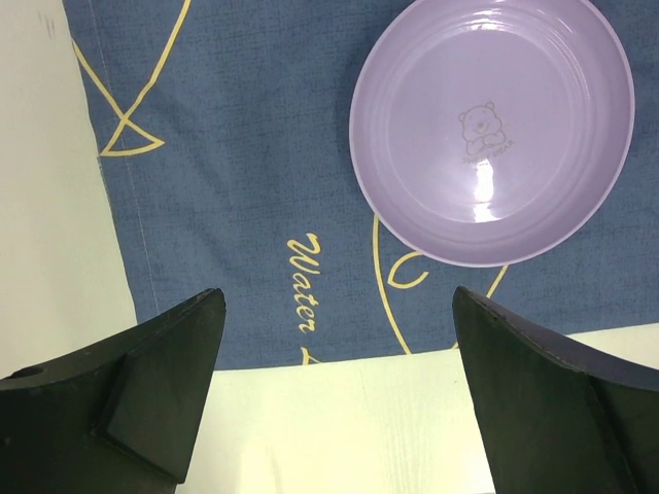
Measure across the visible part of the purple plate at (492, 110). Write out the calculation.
True span ≈ 19.9 cm
Edges: (350, 133), (631, 133)
Span in the image = 631 - 350 = 281 px
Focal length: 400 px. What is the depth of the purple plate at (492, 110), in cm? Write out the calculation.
Depth = focal length * true span / span in the image = 400 * 19.9 / 281 = 28.3 cm
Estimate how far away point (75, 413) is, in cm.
6.7
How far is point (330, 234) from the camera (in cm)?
32.2
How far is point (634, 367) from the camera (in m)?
0.07
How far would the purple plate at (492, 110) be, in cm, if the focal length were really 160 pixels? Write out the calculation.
Depth = focal length * true span / span in the image = 160 * 19.9 / 281 = 11.3 cm
